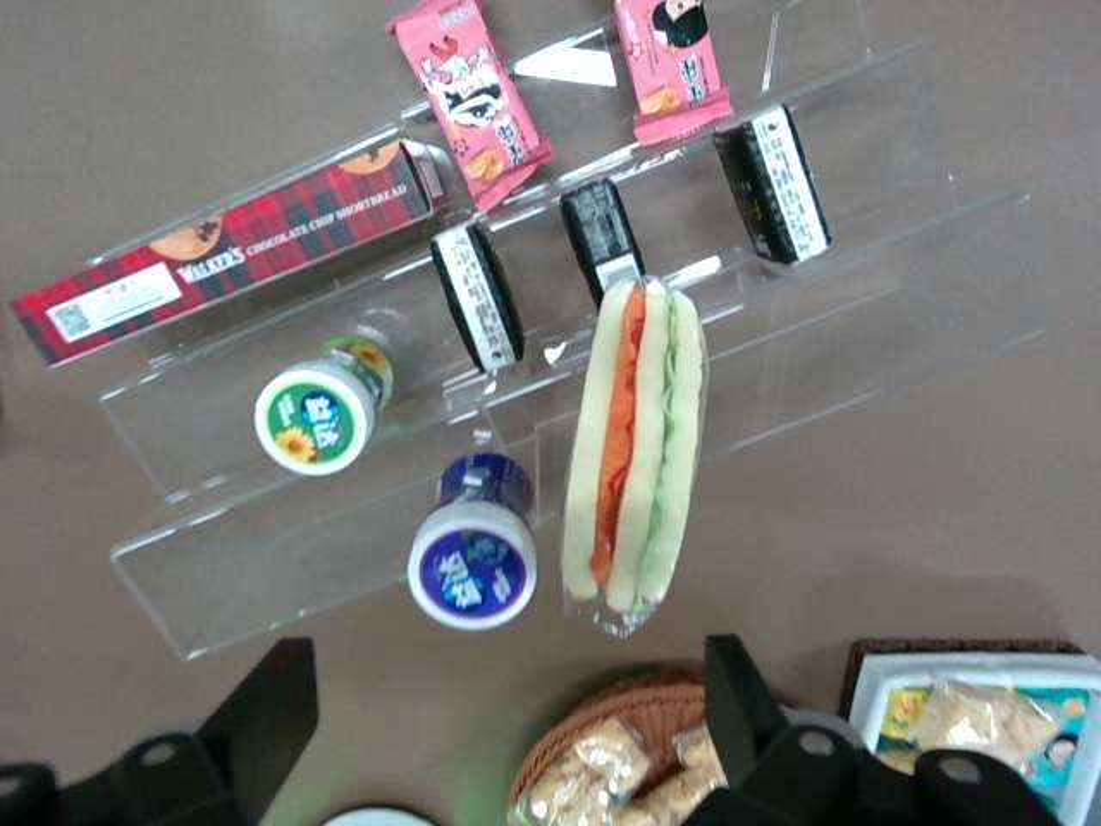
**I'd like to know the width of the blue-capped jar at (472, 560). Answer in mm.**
50

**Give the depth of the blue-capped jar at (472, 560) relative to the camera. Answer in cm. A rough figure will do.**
28

